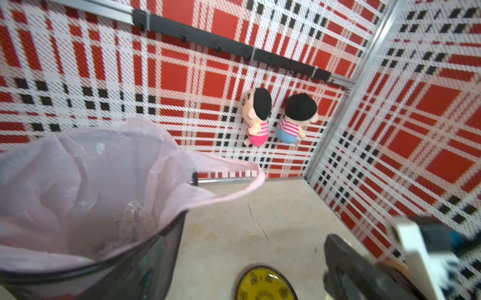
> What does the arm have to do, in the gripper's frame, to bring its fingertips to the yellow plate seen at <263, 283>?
Right by 4.8 cm / down by 36.9 cm / forward by 16.3 cm
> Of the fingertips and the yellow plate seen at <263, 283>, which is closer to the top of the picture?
The fingertips
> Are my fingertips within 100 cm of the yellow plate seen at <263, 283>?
Yes
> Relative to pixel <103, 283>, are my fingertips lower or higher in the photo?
Higher
